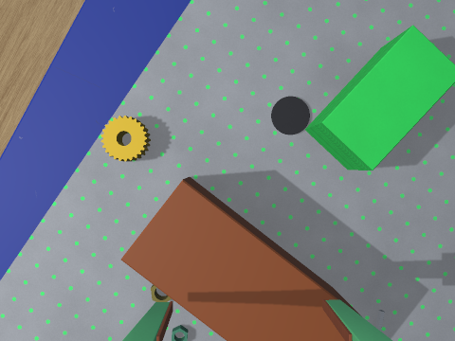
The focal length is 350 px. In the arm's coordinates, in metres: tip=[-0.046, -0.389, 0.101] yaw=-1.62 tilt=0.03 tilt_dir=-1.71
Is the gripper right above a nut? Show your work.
Nut: pixel (181, 330)
Going straight down, the gripper lands at: (245, 294)
Error right in the image ≈ -0.036 m
Error up in the image ≈ -0.038 m
Image right, in the arm's axes = (cos(yaw), sin(yaw)) = (cos(-1.62), sin(-1.62)) = (-0.049, -0.999)
Image up, in the arm's axes = (-sin(yaw), cos(yaw)) = (0.999, -0.049)
Move = error right × image right + error up × image up = -0.036 × (-0.049, -0.999) + (-0.038) × (0.999, -0.049) = (-0.036, 0.038) m
Goal = tip + move = (-0.046, -0.389) + (-0.036, 0.038) = (-0.082, -0.351) m
Length of the move = √((-0.036)² + 0.038²) = 0.052 m
Lined up (within 0.02 m)? 0.052 ≥ 0.02, so no
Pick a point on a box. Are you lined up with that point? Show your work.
Box: pixel (230, 272)
Going straight down, the gripper lands at: (245, 294)
Error right in the image ≈ -0.007 m
Error up in the image ≈ 0.012 m
Image right, in the arm's axes = (cos(yaw), sin(yaw)) = (cos(-1.62), sin(-1.62)) = (-0.049, -0.999)
Image up, in the arm's axes = (-sin(yaw), cos(yaw)) = (0.999, -0.049)
Move = error right × image right + error up × image up = -0.007 × (-0.049, -0.999) + 0.012 × (0.999, -0.049) = (0.012, 0.006) m
Goal = tip + move = (-0.046, -0.389) + (0.012, 0.006) = (-0.034, -0.383) m
Length of the move = √(0.012² + 0.006²) = 0.013 m
Lined up (within 0.02 m)? 0.013 < 0.02, so yes
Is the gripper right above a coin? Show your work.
Coin: pixel (290, 116)
Going straight down, the gripper lands at: (245, 294)
Error right in the image ≈ 0.034 m
Error up in the image ≈ 0.095 m
Image right, in the arm's axes = (cos(yaw), sin(yaw)) = (cos(-1.62), sin(-1.62)) = (-0.049, -0.999)
Image up, in the arm's axes = (-sin(yaw), cos(yaw)) = (0.999, -0.049)
Move = error right × image right + error up × image up = 0.034 × (-0.049, -0.999) + 0.095 × (0.999, -0.049) = (0.093, -0.039) m
Goal = tip + move = (-0.046, -0.389) + (0.093, -0.039) = (0.047, -0.428) m
Length of the move = √(0.093² + (-0.039)²) = 0.101 m
Lined up (within 0.02 m)? 0.101 ≥ 0.02, so no
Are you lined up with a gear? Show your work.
Gear: pixel (118, 134)
Going straight down, the gripper lands at: (245, 294)
Error right in the image ≈ -0.071 m
Error up in the image ≈ 0.083 m
Image right, in the arm's axes = (cos(yaw), sin(yaw)) = (cos(-1.62), sin(-1.62)) = (-0.049, -0.999)
Image up, in the arm's axes = (-sin(yaw), cos(yaw)) = (0.999, -0.049)
Move = error right × image right + error up × image up = -0.071 × (-0.049, -0.999) + 0.083 × (0.999, -0.049) = (0.086, 0.067) m
Goal = tip + move = (-0.046, -0.389) + (0.086, 0.067) = (0.040, -0.322) m
Length of the move = √(0.086² + 0.067²) = 0.109 m
Lined up (within 0.02 m)? 0.109 ≥ 0.02, so no
